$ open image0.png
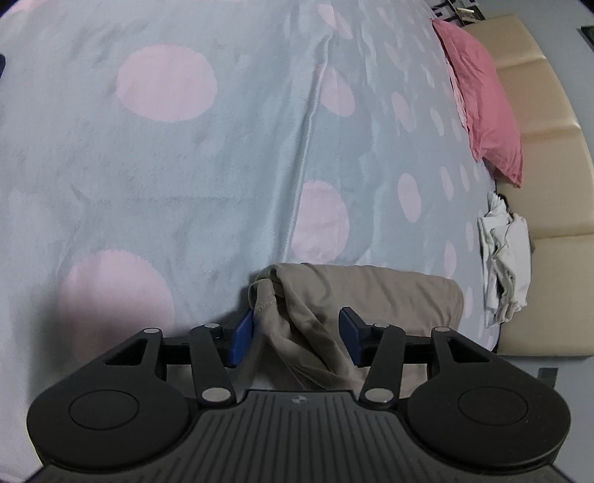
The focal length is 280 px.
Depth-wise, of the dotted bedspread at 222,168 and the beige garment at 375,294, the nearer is the dotted bedspread.
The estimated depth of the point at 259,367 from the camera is 6.5 inches.
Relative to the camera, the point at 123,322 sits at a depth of 4.9 inches.
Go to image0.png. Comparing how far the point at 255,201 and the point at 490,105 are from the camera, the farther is the point at 490,105.
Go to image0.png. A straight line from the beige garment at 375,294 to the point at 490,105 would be 36.2 inches long.
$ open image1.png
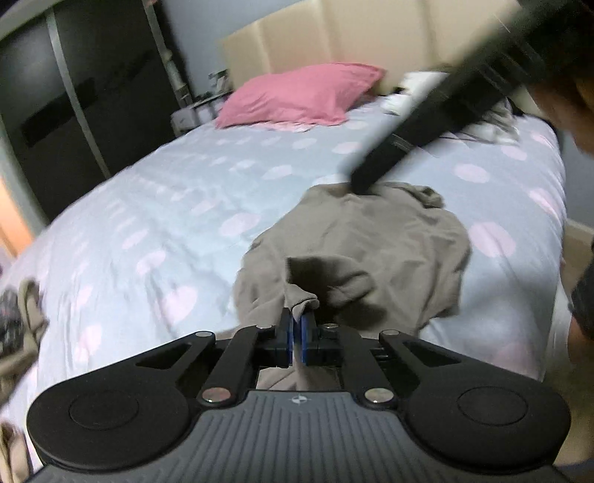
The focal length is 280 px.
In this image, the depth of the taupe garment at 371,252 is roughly 11.6 inches.
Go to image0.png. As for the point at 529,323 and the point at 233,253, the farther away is the point at 529,323.
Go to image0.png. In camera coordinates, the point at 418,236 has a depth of 13.8 inches.
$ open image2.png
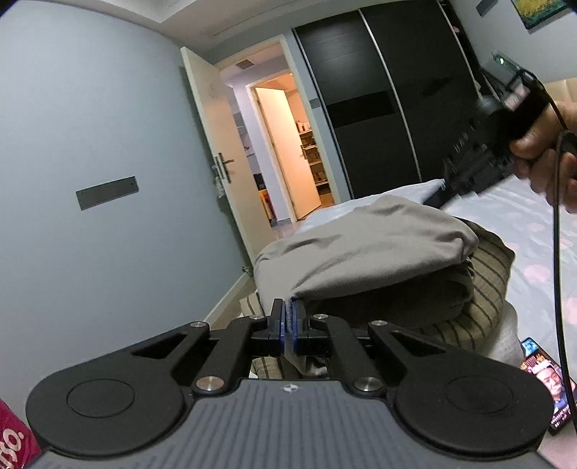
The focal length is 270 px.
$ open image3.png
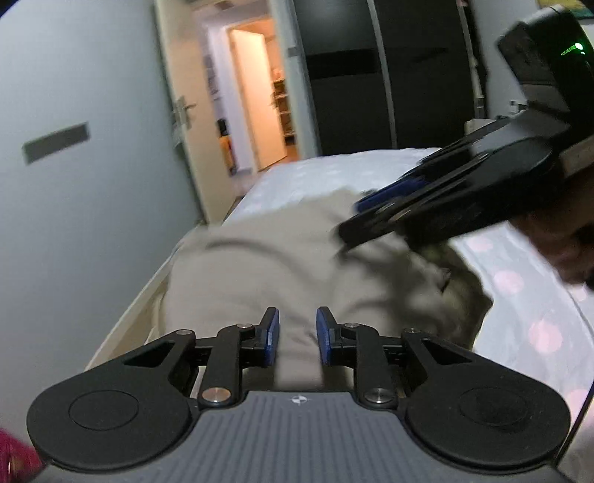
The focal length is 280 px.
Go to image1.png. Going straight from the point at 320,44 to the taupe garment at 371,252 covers 46.5 inches.
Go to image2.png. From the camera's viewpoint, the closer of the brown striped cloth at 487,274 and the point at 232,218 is the brown striped cloth at 487,274.
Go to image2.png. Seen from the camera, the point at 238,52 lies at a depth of 88.2 inches.
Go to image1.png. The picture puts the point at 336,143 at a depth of 25.8 inches.
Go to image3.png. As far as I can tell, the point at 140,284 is 54.3 inches from the camera.
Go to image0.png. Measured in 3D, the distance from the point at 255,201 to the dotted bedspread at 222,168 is 1.3 inches.
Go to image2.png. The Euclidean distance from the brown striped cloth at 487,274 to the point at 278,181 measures 146.1 inches.
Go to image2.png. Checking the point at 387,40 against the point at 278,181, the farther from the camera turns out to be the point at 278,181.
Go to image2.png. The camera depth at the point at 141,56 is 52.7 inches.
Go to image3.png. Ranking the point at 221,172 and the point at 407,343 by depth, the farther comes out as the point at 221,172.
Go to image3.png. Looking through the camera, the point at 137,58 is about 47.6 inches away.
